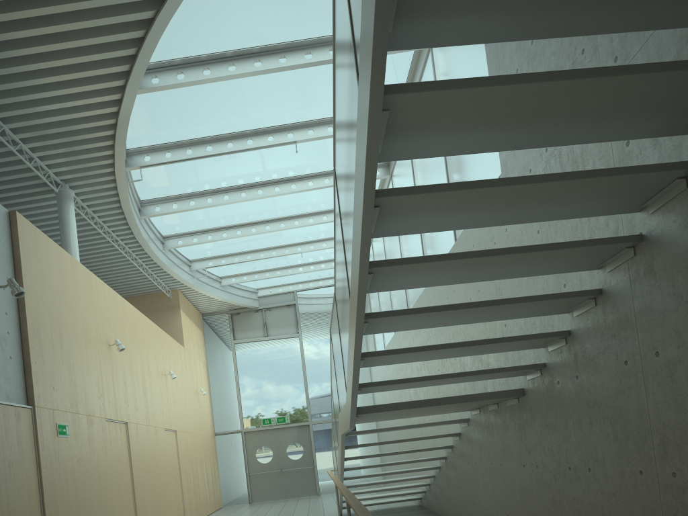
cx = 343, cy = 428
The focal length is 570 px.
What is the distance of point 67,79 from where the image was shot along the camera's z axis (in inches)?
228

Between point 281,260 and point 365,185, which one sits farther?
point 281,260

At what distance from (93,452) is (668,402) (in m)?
6.53

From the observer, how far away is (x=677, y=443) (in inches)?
118

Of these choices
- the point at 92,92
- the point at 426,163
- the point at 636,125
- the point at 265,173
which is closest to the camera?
the point at 636,125

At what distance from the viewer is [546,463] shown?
4723mm

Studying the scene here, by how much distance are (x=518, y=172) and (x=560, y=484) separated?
254 centimetres

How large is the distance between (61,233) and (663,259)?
7.50m

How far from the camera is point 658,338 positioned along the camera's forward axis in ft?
10.0

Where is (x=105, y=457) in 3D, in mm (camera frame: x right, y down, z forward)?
(-3214, 390, 7681)

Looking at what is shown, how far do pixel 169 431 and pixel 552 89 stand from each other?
10.3 metres

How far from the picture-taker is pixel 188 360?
14.0 metres

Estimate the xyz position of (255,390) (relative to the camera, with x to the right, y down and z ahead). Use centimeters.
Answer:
(-259, -112, 1670)

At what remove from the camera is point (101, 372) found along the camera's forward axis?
7.90 meters

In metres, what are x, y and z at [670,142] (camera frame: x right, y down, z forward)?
(1.59, -1.39, 2.78)

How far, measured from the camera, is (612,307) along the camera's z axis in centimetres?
346

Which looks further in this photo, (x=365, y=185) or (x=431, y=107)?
(x=365, y=185)

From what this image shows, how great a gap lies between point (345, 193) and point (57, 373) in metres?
4.64

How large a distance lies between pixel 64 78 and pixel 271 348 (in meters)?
11.1

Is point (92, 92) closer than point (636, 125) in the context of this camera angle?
No

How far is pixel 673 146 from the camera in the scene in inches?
109

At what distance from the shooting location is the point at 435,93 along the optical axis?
6.82ft

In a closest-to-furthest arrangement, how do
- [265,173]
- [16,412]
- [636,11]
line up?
1. [636,11]
2. [16,412]
3. [265,173]
